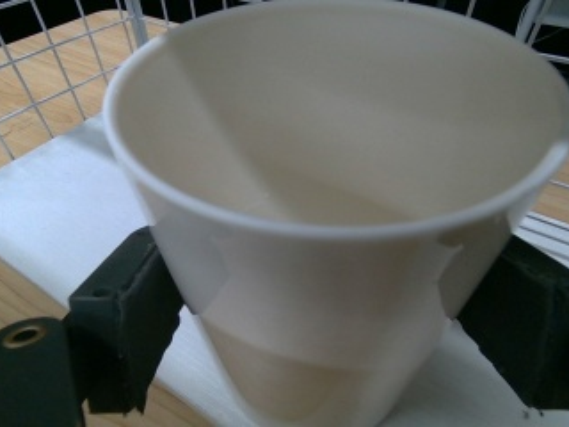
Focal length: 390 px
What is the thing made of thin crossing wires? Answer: It is a wire mesh panel, like the side of a wire basket or rack.
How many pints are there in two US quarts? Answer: There are four US pints in two US quarts.
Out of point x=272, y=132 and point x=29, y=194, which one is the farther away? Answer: point x=29, y=194
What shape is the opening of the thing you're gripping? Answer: Round
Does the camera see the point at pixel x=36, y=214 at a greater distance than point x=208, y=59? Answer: yes
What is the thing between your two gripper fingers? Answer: It is a white cup.
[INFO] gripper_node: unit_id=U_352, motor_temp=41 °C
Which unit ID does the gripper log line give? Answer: The log line gives the unit ID as U_352.
